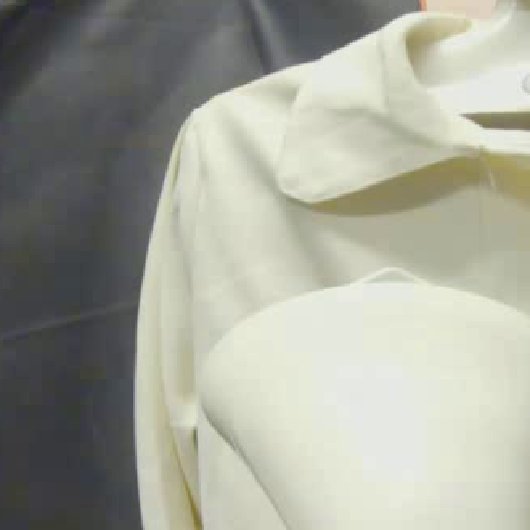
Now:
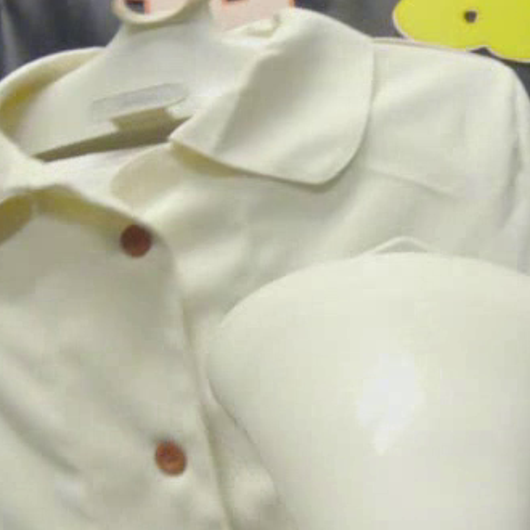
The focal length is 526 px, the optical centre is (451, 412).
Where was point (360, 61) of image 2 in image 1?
out of view
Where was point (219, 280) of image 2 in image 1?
out of view
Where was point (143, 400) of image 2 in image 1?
out of view
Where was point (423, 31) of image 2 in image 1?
out of view
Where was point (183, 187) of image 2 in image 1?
out of view
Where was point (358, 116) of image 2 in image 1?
out of view
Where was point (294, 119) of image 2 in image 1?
out of view
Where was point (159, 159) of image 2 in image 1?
out of view
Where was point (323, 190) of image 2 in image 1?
out of view
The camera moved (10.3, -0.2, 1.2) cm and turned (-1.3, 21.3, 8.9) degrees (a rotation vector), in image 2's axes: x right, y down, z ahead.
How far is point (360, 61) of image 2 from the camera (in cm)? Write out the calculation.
Match in image 1: out of view, so can't triangulate
Depth: about 19.7 cm
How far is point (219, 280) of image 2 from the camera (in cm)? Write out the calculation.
Match in image 1: out of view, so can't triangulate
Depth: about 18.9 cm
